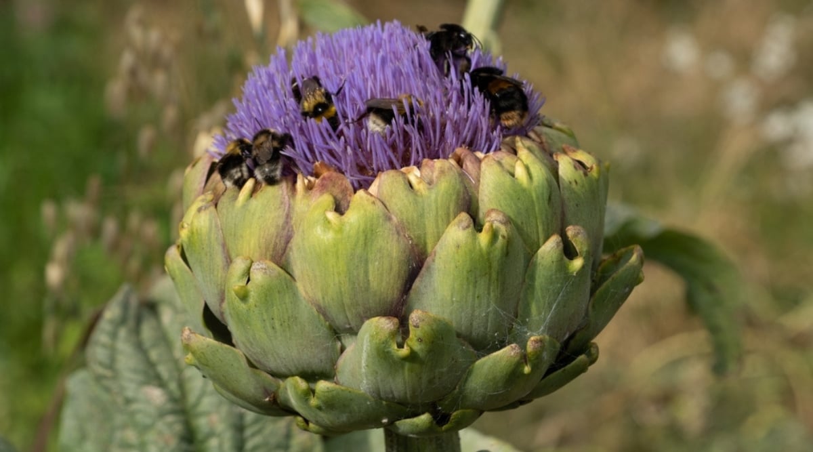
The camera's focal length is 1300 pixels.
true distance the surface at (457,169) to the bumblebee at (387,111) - 26 millimeters
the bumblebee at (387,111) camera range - 294 millimeters
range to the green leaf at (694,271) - 432 millimeters
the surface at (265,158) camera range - 292 millimeters
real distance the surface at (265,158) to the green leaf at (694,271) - 192 millimeters
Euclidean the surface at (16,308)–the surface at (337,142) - 356 millimeters
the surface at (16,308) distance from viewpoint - 603 millimeters
